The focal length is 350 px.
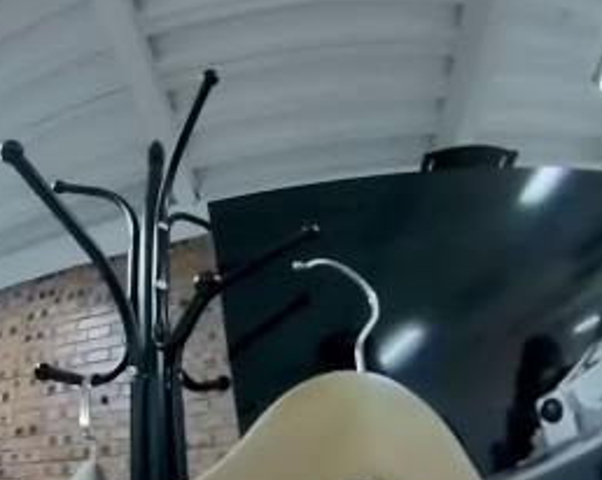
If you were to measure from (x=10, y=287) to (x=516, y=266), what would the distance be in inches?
80.44

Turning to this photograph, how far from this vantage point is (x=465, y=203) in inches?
23.49

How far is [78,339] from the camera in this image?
4.148 feet

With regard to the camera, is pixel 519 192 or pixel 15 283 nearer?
pixel 519 192

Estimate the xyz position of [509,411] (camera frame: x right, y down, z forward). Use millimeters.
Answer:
(258, 181, 372)

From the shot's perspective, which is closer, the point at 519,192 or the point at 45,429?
the point at 519,192

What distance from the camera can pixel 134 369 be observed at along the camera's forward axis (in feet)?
0.92

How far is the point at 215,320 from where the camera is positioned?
1331 mm

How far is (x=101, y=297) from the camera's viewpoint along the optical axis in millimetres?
1411

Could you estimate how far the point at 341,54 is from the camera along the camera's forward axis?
63.02 inches

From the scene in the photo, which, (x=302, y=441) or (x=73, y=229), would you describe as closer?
(x=302, y=441)

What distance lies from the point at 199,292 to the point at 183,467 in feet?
0.50

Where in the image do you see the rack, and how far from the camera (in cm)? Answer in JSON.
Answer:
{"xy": [152, 348], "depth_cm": 29.6}

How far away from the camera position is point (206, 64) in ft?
4.85

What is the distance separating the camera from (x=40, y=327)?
1296 millimetres

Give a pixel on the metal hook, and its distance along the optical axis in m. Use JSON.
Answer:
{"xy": [372, 299], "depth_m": 0.466}

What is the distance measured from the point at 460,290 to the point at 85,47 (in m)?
1.55

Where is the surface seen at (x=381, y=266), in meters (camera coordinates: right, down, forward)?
(0.112, 0.035, 0.506)

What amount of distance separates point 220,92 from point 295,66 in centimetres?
33.7
